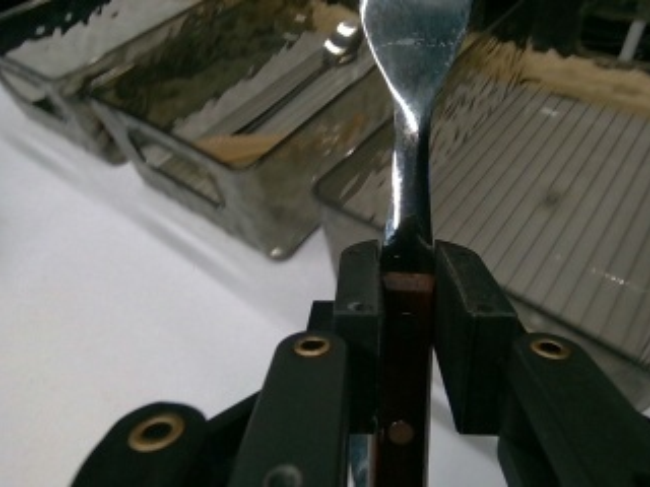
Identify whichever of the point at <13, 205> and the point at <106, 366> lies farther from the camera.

point at <13, 205>

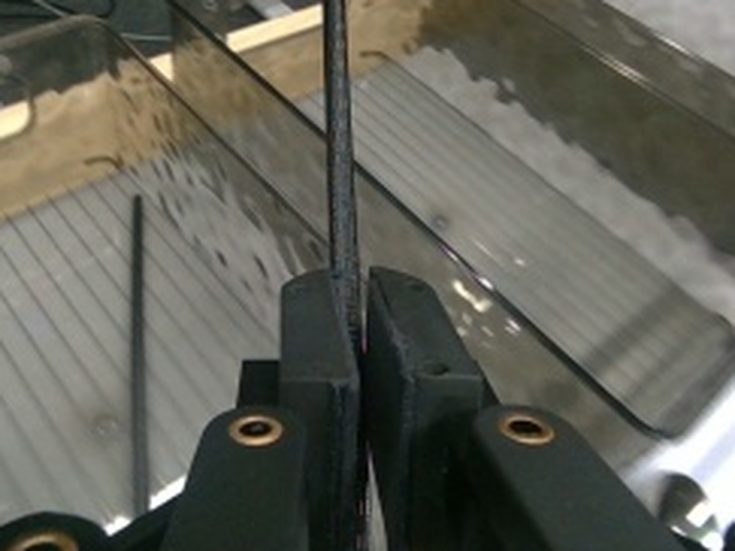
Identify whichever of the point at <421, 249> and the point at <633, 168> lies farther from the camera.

point at <633, 168>

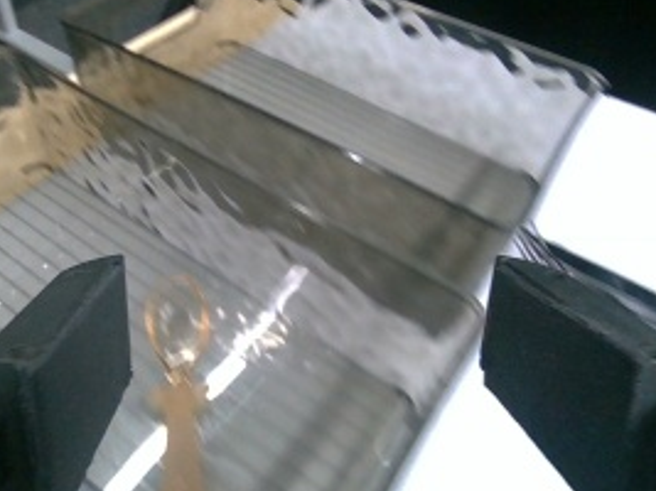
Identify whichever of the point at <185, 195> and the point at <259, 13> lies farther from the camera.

point at <259, 13>

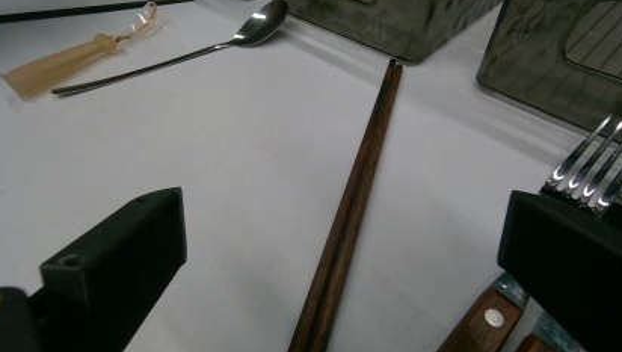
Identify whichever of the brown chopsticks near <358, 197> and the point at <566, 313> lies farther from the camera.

brown chopsticks near <358, 197>

